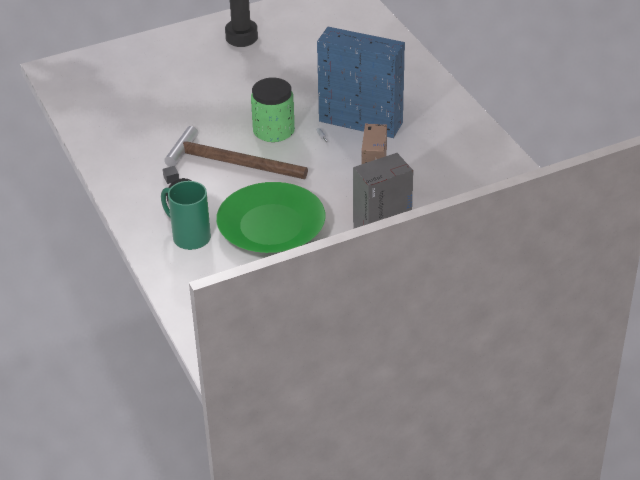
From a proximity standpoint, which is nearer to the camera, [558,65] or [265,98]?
[265,98]

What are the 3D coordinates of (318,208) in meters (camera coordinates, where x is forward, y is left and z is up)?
(2.698, 0.003, 0.061)

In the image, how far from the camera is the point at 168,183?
279.6 centimetres

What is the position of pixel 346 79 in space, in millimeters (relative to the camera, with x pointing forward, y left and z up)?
(2842, -54, 328)

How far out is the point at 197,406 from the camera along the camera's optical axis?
323.3 centimetres

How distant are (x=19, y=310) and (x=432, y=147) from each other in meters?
1.218

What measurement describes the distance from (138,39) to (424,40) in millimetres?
1395

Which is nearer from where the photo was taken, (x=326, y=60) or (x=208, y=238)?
(x=208, y=238)

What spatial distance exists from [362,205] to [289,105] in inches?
14.44

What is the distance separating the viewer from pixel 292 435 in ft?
8.060

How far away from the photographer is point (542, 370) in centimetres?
267.0

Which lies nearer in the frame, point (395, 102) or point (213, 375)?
point (213, 375)

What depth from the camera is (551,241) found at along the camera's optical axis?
8.014ft

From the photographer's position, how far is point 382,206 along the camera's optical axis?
2573mm

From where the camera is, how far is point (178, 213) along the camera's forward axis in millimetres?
2591

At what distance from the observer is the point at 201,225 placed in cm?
261.7

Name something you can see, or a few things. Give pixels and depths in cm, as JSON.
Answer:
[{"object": "box", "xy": [381, 189], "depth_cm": 254.4}, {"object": "hammer", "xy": [229, 156], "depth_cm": 282.4}]

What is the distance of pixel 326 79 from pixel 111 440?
0.971 meters
